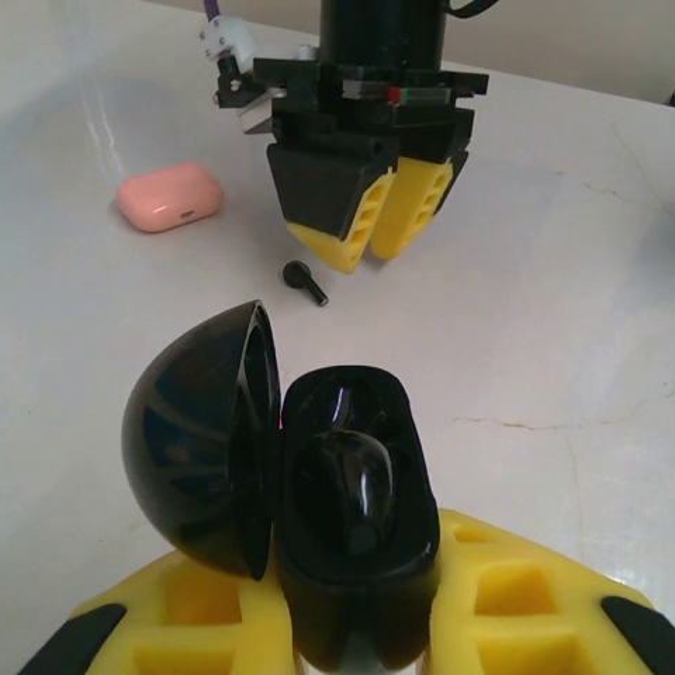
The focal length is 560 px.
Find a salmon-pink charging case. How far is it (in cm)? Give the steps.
Position in the image: (168, 197)
Endpoints: (121, 212), (218, 183)
Span in the image = √((218 - 121)² + (212 - 183)²) = 101 px
Real span ≈ 6.0 cm
Distance from the camera = focal length × real span / span in the image = 560 × 6.0 / 101 = 33.3 cm
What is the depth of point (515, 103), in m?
0.503
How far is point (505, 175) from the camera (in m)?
0.411
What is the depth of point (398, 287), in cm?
31.5
